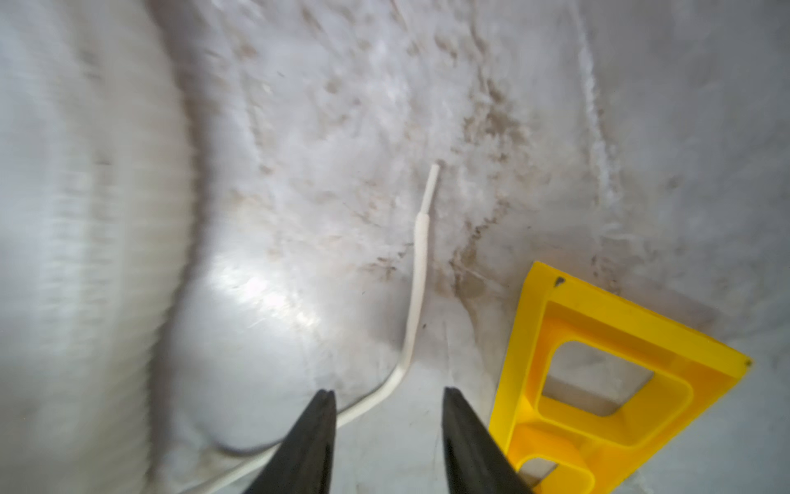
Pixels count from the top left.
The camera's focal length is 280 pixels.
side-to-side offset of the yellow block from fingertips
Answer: 3.9 in right
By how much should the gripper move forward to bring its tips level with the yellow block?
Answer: 0.6 in
